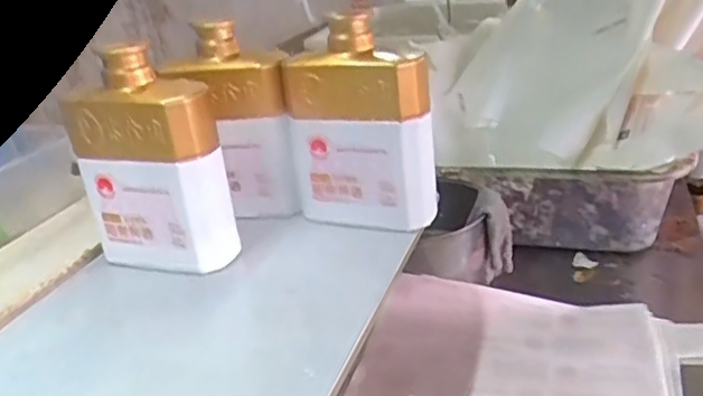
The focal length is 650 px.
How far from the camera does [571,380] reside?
0.510 meters

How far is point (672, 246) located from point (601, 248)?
0.239ft

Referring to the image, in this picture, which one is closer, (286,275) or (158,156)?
(158,156)

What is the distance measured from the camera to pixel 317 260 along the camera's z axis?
56.9cm

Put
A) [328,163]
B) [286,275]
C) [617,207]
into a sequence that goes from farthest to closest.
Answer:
[617,207] → [286,275] → [328,163]

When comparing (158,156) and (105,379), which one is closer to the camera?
(158,156)

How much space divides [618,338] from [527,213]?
18.0 cm

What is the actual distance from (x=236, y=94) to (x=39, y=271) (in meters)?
0.205

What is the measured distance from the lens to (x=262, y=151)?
1.806 ft

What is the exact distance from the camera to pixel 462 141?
896 mm

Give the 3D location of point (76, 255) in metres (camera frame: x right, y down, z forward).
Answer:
(-0.219, 0.046, 0.522)

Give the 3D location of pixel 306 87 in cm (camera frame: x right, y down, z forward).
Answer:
(-3.5, -8.5, 50.6)

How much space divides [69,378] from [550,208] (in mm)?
477

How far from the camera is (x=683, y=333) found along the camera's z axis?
531 millimetres

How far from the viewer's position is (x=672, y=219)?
2.379 feet

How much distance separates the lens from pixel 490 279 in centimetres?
63.8

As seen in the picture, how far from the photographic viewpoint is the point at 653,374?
504mm

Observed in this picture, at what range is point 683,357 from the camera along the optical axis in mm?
515

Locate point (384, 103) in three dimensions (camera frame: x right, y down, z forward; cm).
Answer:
(2.5, -7.0, 48.6)

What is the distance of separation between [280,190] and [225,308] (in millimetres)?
119

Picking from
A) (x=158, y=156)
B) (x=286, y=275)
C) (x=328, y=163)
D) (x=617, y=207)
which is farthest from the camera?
(x=617, y=207)

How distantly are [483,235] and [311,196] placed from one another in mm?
172

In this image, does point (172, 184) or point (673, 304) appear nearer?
point (172, 184)
